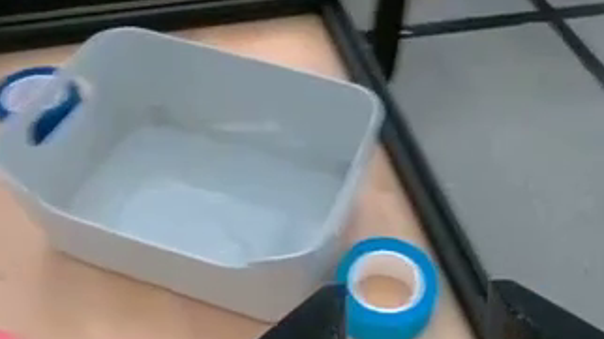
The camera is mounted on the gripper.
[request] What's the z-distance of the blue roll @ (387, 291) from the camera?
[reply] Approximately 0.355 m.
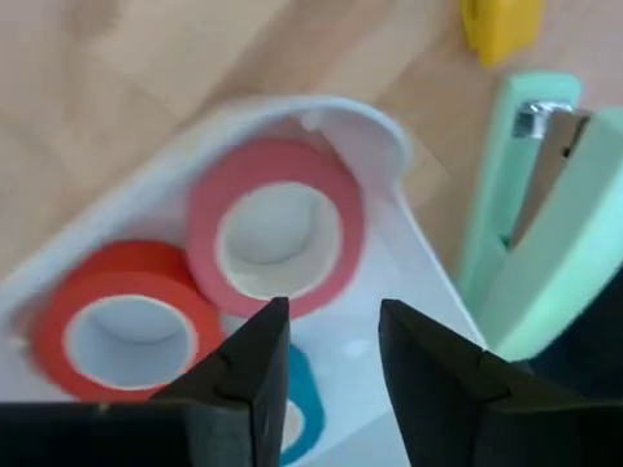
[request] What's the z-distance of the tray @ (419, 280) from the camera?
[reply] Approximately 0.184 m.
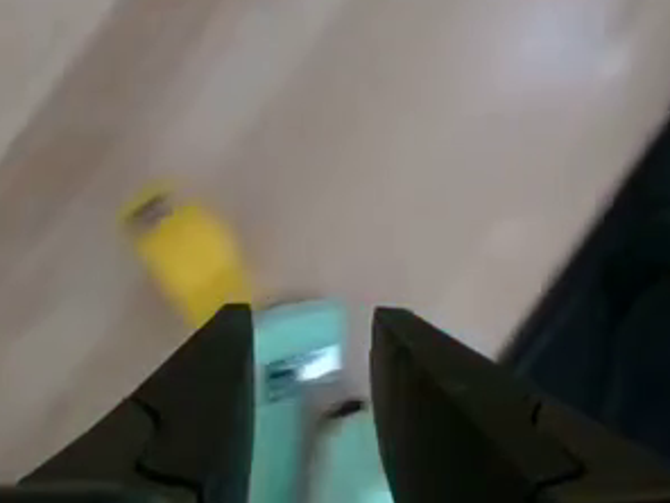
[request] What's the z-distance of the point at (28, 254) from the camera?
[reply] Approximately 0.157 m.
